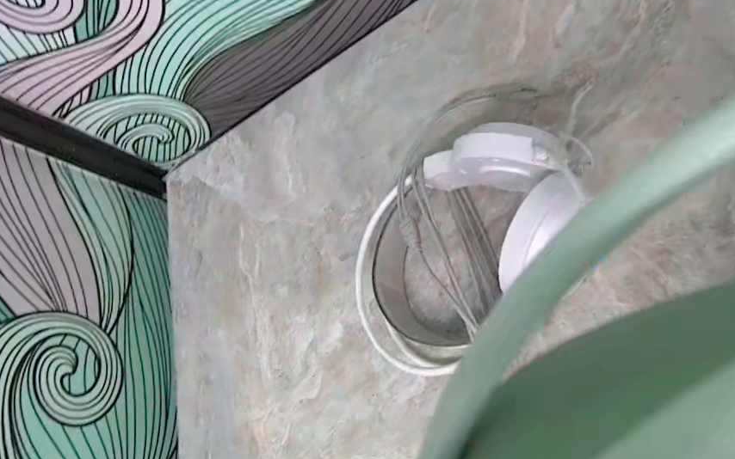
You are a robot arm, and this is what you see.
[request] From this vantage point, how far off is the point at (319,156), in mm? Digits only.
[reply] 664
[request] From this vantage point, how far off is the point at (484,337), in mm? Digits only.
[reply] 84
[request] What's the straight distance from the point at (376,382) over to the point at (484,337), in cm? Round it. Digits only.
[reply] 47
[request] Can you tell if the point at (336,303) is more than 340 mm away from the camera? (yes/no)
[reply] Yes
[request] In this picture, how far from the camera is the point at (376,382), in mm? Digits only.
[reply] 543
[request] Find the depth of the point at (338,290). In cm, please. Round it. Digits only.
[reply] 60
